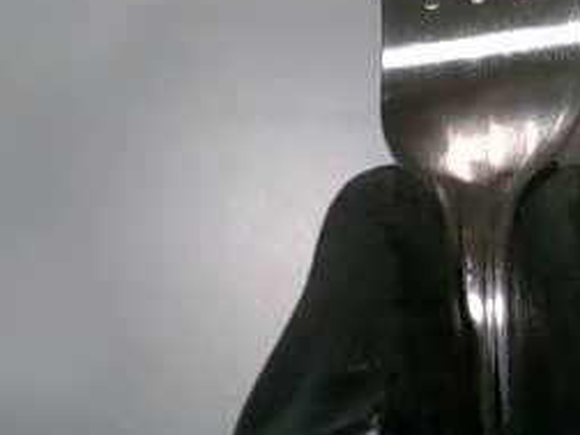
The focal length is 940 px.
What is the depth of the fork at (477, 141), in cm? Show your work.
True size ≈ 2.0 cm
Endpoints: (391, 146), (570, 137)
Apparent size = √((570 - 391)² + (146 - 137)²) = 179 px
Depth = focal length · true size / apparent size = 940 · 2.0 / 179 = 10.5 cm
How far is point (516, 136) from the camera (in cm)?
10.1
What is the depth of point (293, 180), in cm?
12.5
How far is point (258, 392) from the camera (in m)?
0.07
